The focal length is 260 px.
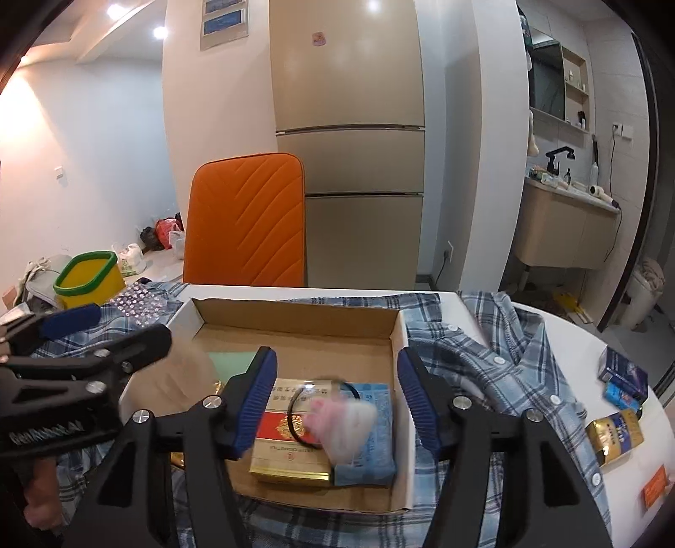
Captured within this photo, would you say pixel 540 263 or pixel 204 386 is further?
pixel 540 263

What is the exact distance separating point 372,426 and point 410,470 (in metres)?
0.044

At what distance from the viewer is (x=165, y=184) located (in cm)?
253.1

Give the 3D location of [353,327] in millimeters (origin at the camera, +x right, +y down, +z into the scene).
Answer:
(16, 43, 260)

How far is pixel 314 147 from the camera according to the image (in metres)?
0.795

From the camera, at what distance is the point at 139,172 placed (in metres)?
2.106

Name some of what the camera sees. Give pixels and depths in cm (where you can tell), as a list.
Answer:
- white plush hair tie (342, 422)
- blue pack (371, 447): 14.8 cm
- box (295, 320): 26.6 cm

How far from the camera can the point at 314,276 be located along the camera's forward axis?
3.548 feet

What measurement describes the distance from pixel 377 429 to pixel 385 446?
0.047 feet

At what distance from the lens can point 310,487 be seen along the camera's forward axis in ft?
0.470

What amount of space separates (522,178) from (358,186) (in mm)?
707

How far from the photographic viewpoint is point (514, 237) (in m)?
1.075

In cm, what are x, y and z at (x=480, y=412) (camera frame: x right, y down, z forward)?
(4.7, 4.2, 6.8)

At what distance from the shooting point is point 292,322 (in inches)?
10.55

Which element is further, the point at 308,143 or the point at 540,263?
the point at 540,263

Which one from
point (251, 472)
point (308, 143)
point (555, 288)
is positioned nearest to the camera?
point (251, 472)

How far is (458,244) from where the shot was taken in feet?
3.693

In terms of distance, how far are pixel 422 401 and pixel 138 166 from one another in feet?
10.943
